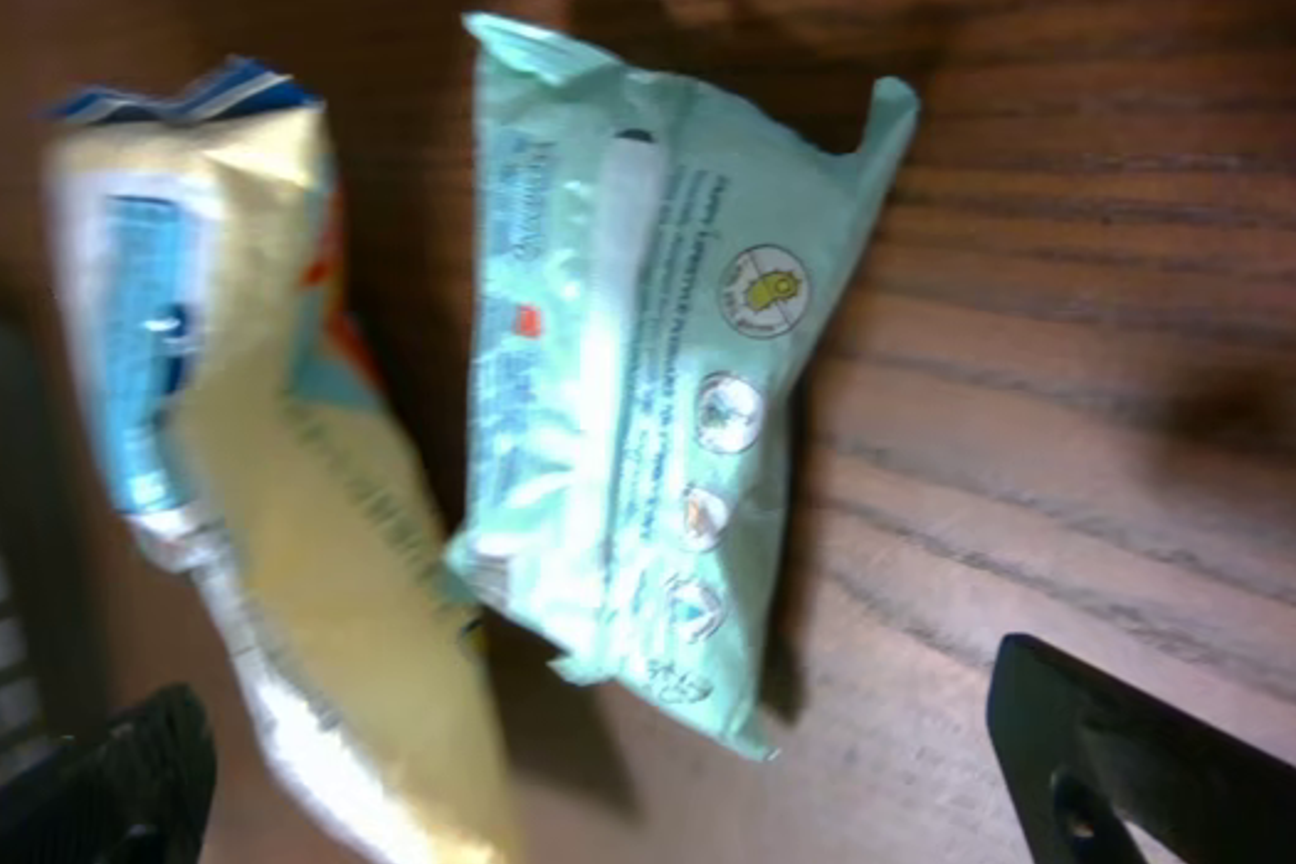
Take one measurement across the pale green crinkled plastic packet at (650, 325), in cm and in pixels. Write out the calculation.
Actual size: about 11.2 cm
Edge pixels: (595, 679), (690, 79)
Size in the image = sqrt((690 - 595)^2 + (679 - 79)^2) = 607 px
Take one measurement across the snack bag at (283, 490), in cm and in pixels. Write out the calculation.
Actual size: about 6.5 cm
Edge pixels: (142, 534), (411, 452)
Size in the image = sqrt((411 - 142)^2 + (534 - 452)^2) = 281 px
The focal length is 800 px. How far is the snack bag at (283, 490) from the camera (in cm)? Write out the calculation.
Distance from the camera = focal length * actual size / size in the image = 800 * 6.5 / 281 = 18.5 cm
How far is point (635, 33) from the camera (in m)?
0.146
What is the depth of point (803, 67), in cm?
12.9
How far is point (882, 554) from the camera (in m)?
0.140
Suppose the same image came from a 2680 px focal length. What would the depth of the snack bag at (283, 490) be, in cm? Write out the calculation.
Distance from the camera = focal length * actual size / size in the image = 2680 * 6.5 / 281 = 62.0 cm
